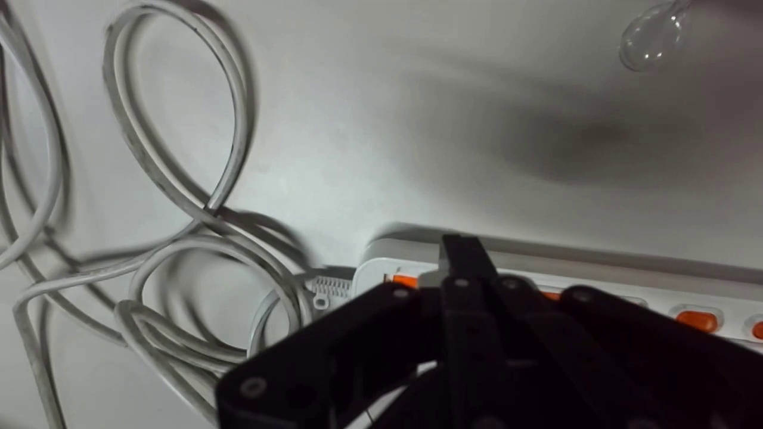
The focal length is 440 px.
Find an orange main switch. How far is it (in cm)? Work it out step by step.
Pixel: (698, 316)
Edge pixels: (677, 314), (718, 324)
Size in the image = sqrt((718 - 677)^2 + (324 - 314)^2) = 42 px
True size ≈ 2.4 cm
Depth = focal length * true size / size in the image = 440 * 2.4 / 42 = 25.1 cm
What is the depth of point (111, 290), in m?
0.333
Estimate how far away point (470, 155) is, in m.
0.275
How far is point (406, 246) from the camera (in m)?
0.278
